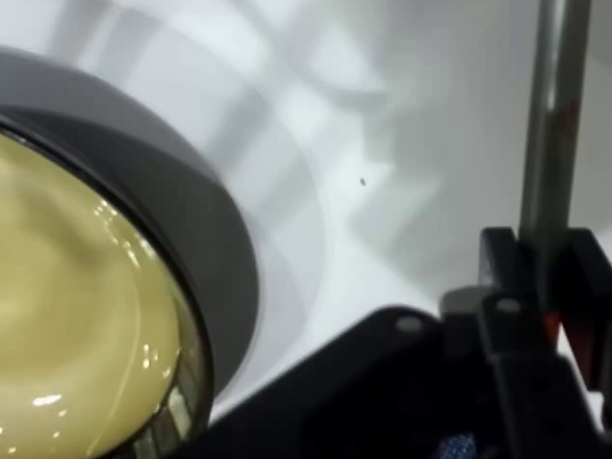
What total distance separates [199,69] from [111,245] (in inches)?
3.20

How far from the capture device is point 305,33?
0.260 meters

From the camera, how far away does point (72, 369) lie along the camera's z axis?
32.6 cm

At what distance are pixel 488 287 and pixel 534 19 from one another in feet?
0.496

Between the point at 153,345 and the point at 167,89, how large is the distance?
0.111 m

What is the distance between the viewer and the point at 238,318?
325 millimetres

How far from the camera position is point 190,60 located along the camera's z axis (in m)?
0.266

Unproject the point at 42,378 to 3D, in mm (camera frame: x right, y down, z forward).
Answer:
(-112, 64, 328)

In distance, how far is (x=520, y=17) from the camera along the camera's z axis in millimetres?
255

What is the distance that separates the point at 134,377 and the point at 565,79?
23.9 cm

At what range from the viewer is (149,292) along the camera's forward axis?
12.00 inches

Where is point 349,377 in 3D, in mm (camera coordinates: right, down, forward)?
(7, 22, 107)

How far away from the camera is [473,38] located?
0.851 ft

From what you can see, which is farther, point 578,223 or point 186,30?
point 578,223

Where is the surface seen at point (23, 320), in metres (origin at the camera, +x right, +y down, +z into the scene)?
(-0.115, 0.037, 0.316)

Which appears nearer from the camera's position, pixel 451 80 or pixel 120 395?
pixel 451 80

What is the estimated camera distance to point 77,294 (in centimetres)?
30.9

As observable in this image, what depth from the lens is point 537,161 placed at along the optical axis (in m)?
0.153

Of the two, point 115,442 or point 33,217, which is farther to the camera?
point 115,442

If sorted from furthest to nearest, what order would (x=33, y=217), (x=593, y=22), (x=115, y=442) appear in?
(x=115, y=442) > (x=33, y=217) > (x=593, y=22)

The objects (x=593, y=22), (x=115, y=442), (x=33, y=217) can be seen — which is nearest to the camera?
(x=593, y=22)

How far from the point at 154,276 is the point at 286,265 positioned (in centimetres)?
5.4

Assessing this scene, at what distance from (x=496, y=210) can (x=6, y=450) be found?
234 millimetres
